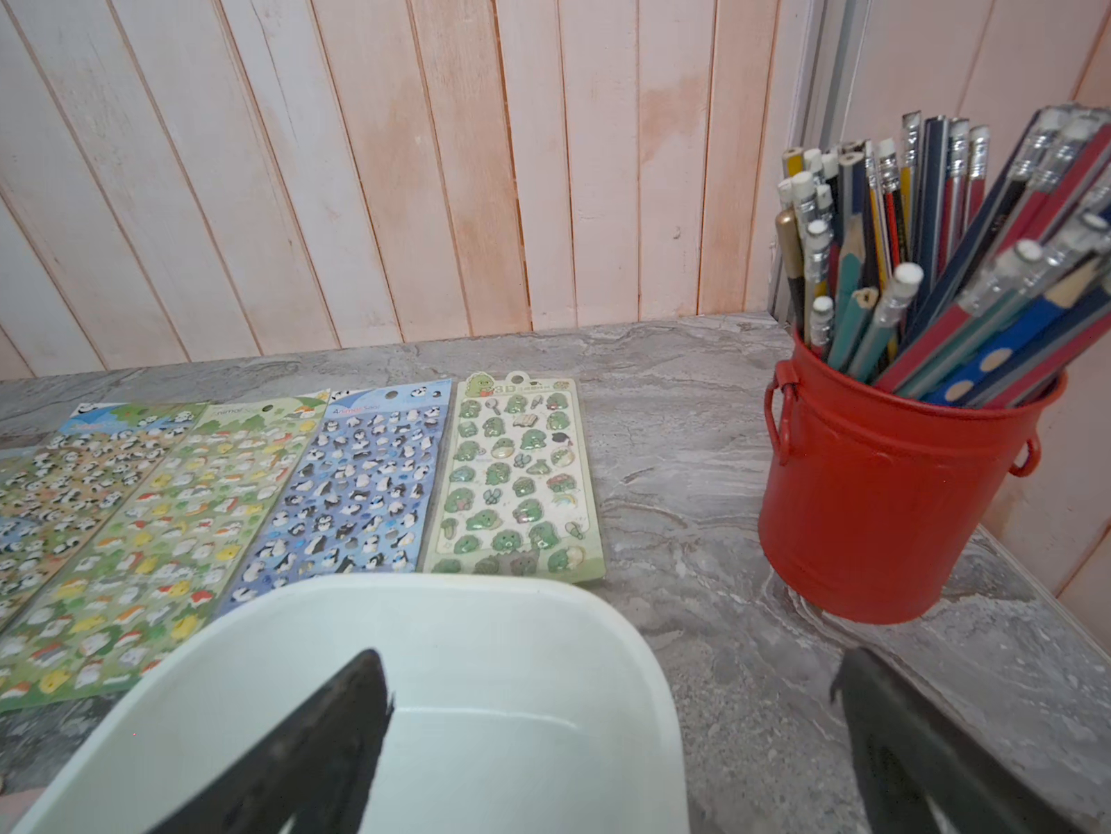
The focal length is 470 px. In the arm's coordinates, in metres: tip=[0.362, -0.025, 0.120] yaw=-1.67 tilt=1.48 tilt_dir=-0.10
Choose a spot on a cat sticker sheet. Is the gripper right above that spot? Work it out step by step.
Cat sticker sheet: pixel (132, 595)
Spot straight below the gripper: below the picture
Gap right in the picture ≈ -0.264 m
Gap up in the picture ≈ 0.106 m
Picture right, in the arm's axes = (cos(yaw), sin(yaw)) = (cos(-1.67), sin(-1.67)) = (-0.099, -0.995)
Picture up, in the arm's axes = (-sin(yaw), cos(yaw)) = (0.995, -0.099)
Move = gap right × picture right + gap up × picture up = -0.264 × (-0.099, -0.995) + 0.106 × (0.995, -0.099) = (0.132, 0.252) m
Goal = tip + move = (0.362, -0.025) + (0.132, 0.252) = (0.494, 0.227) m
Length of the move = √(0.132² + 0.252²) = 0.284 m
Lined up (within 0.02 m)? 0.284 ≥ 0.02, so no
